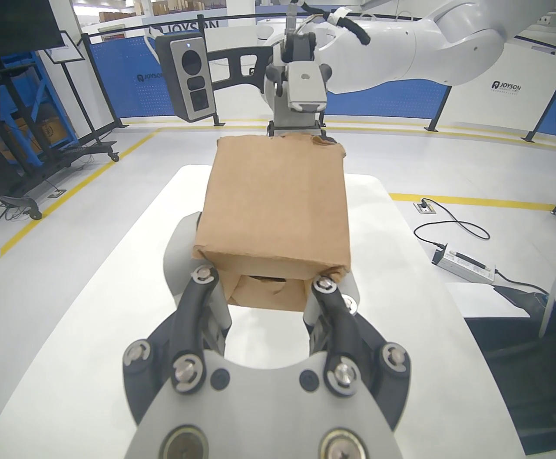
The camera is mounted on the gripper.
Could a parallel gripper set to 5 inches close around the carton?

Yes.

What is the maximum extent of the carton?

4.1 inches.

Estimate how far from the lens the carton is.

3.7 inches.

